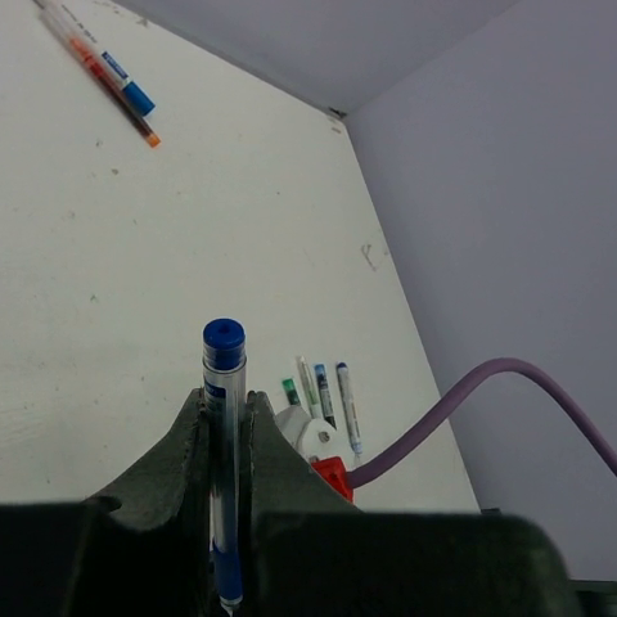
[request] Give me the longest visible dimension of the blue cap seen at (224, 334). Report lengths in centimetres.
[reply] Somewhere around 1.1 centimetres.
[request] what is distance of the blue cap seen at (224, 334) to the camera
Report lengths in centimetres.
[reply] Estimated at 10.3 centimetres.
